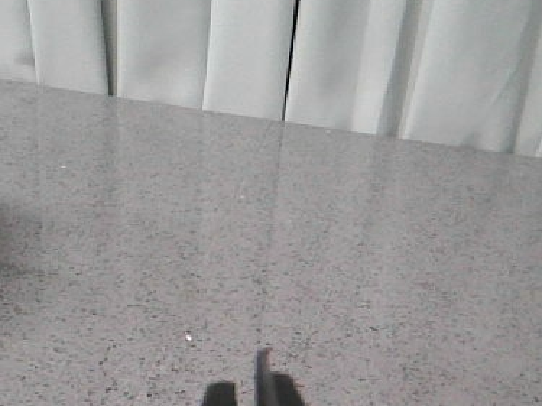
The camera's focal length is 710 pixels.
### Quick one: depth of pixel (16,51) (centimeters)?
80.0

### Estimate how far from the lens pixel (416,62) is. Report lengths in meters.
0.747

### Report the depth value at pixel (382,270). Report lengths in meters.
0.518

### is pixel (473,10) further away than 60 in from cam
No.

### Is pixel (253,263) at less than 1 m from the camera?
Yes.

